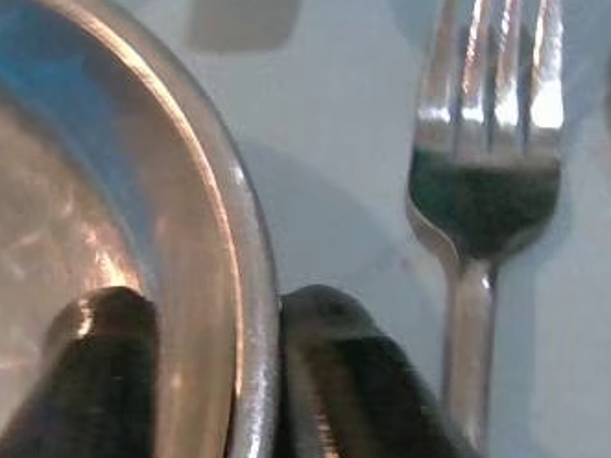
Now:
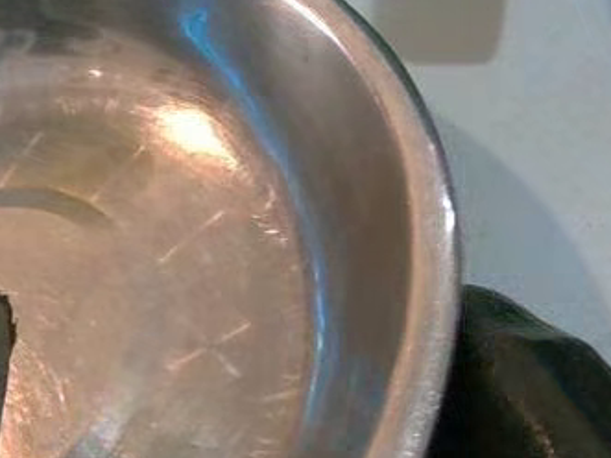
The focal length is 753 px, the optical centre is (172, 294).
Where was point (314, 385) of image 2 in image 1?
hidden
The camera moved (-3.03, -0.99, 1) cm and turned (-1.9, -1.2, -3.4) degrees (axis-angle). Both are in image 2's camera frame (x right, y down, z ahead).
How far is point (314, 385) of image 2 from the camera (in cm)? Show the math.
In image 1: hidden, so can't triangulate
Depth by eye ≈ 10.9 cm
